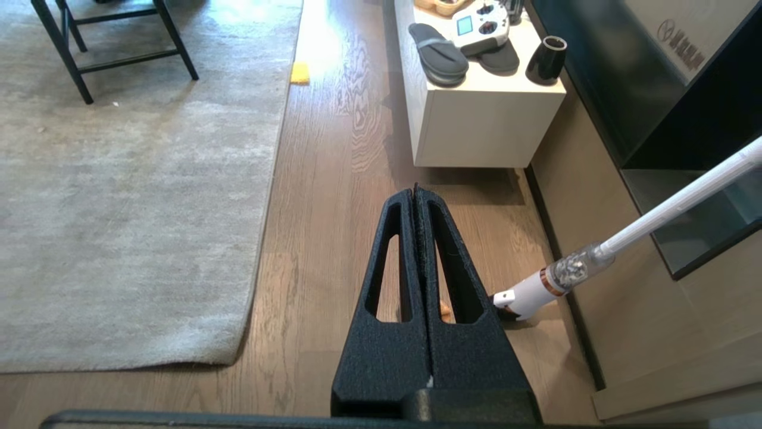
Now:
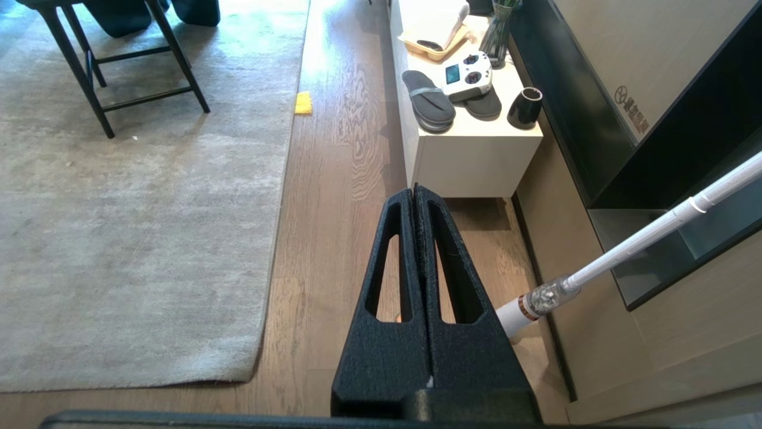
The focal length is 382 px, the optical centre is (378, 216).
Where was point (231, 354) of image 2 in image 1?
[213, 334]
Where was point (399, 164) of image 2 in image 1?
[403, 135]
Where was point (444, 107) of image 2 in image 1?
[455, 58]
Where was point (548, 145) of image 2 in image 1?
[570, 105]
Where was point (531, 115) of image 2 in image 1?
[553, 70]
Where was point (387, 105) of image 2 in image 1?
[390, 76]
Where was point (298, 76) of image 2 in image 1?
[295, 45]
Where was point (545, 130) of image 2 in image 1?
[568, 87]
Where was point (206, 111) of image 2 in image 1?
[194, 78]
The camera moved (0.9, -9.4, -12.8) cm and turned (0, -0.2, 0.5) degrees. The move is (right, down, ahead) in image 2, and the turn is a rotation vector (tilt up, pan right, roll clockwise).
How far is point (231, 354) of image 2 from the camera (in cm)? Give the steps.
In image 1: (213, 334)
Lens distortion: small
With the camera's turn undone = (213, 334) rotated by (0, 0.2, -0.5) degrees = (216, 335)
Parallax in y = 335 - 354 = -19 px
Pixels from centre = 335 - 216 = 119 px
Depth = (focal length * move down - pixels from centre * move ahead) / parallax = (382 * (-9.4) - 119 * (-12.8)) / (-19) = (-3590.8 - (-1523.2)) / (-19) = -2067.6 / (-19) = 108.8 cm
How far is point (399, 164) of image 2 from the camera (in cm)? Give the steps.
In image 1: (403, 135)
Lens distortion: small
With the camera's turn undone = (403, 135) rotated by (0, 0.2, -0.5) degrees = (404, 135)
Parallax in y = 135 - 164 = -29 px
Pixels from centre = 135 - 216 = -81 px
Depth = (focal length * move down - pixels from centre * move ahead) / parallax = (382 * (-9.4) - (-81) * (-12.8)) / (-29) = (-3590.8 - 1036.8) / (-29) = -4627.6 / (-29) = 159.6 cm
